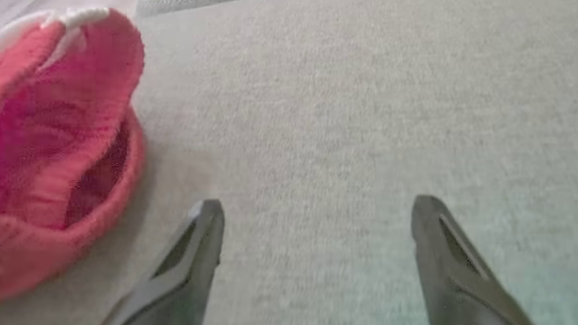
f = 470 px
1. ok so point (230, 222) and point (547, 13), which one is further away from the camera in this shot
That's point (547, 13).
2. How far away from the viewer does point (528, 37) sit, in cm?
Roughly 21.2 centimeters from the viewpoint.
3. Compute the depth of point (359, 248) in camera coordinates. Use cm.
Around 14.3 centimeters.
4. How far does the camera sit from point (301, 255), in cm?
I'd estimate 14.5 centimeters.
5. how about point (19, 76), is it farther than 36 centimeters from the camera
No.
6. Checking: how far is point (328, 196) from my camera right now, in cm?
16.1 centimeters or so.
